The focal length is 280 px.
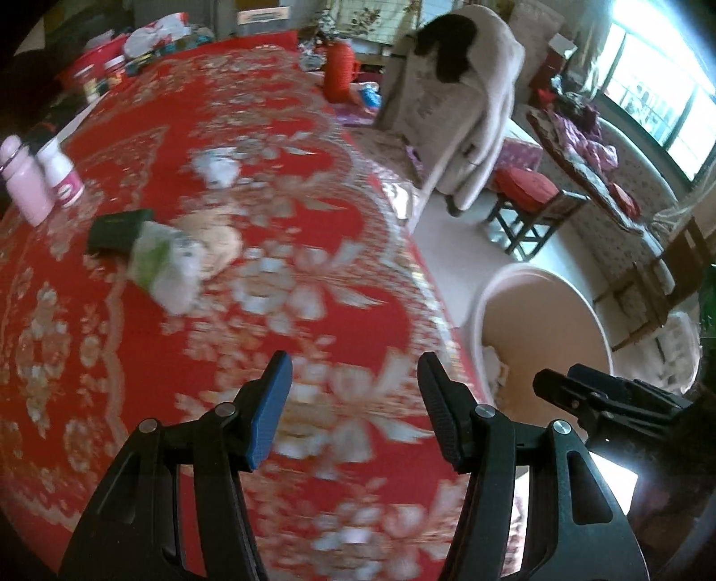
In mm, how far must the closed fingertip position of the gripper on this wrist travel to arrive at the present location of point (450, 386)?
54

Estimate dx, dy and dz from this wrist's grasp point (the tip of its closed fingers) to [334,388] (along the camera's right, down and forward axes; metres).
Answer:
(-0.013, 0.027, 0.038)

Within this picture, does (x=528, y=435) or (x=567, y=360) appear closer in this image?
(x=528, y=435)

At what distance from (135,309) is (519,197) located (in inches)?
54.64

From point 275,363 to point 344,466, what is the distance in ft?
0.301

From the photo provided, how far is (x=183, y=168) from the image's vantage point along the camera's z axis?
0.261 meters

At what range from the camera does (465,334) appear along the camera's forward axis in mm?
259

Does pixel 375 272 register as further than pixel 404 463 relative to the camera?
Yes

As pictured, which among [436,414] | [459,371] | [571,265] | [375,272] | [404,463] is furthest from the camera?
[571,265]

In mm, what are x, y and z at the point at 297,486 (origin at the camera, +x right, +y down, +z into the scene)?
(-34, 118, 134)

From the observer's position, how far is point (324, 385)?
16.9 cm

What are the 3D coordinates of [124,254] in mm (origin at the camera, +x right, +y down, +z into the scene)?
(-221, -36, 194)

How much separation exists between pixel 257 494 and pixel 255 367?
85 millimetres

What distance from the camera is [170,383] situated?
0.497 feet

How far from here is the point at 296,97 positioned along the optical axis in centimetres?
38.6

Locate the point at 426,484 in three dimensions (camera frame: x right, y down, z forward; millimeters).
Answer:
(46, 124, 141)

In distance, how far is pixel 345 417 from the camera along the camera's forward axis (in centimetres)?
16.0

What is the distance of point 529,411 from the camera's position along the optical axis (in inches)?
15.41

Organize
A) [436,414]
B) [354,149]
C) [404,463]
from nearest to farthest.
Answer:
[436,414], [404,463], [354,149]

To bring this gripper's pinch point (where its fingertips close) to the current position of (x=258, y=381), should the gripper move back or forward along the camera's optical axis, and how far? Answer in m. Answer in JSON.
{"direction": "back", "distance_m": 0.038}

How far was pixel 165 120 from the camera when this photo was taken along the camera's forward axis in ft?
1.083

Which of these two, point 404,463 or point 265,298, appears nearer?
point 404,463

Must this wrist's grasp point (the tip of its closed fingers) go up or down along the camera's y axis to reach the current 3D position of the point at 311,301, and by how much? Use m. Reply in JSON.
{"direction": "up", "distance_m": 0.028}

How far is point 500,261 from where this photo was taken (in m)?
1.262

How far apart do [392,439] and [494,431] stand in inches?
4.27

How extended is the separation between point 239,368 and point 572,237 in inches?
87.09
